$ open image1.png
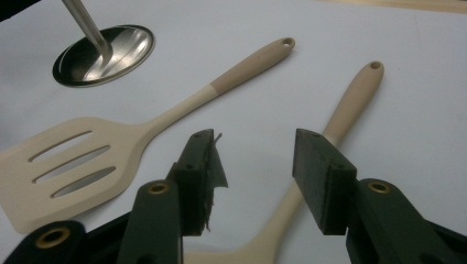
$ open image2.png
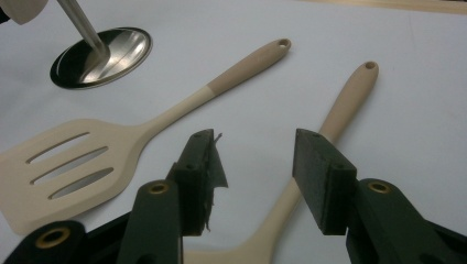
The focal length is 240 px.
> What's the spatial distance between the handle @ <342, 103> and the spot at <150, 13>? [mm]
365 millimeters.
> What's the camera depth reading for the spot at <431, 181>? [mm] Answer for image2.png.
178 millimeters.
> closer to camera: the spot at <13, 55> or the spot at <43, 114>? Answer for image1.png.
The spot at <43, 114>.
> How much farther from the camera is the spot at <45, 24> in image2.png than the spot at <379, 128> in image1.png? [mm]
231 millimeters.
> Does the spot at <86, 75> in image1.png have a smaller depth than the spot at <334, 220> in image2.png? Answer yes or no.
No.
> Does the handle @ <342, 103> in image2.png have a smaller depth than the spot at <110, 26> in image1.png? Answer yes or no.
Yes.
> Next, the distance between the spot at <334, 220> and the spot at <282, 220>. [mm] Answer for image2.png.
95 millimeters.
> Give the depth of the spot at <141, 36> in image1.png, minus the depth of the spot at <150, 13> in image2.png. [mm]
-68 millimeters.
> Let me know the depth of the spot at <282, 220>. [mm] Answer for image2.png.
163 millimeters.
